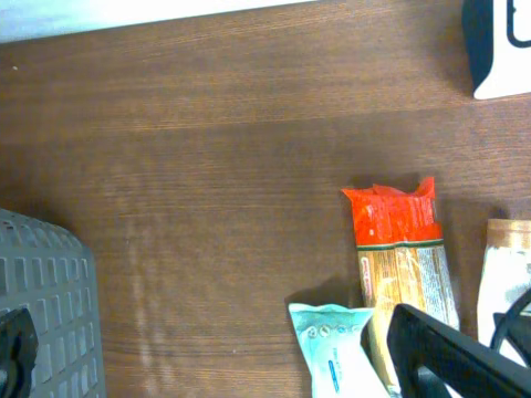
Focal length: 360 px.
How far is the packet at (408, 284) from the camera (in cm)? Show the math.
Real size ≈ 8.0 cm
Endpoints: (363, 293), (448, 278)
Size in pixels = √((448 − 363)² + (293 − 278)²) = 86 px
Distance from the camera = focal length × real size / size in pixels = 360 × 8.0 / 86 = 33.5 cm
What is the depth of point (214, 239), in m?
0.422
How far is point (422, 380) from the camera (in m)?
0.083
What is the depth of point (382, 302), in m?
0.352
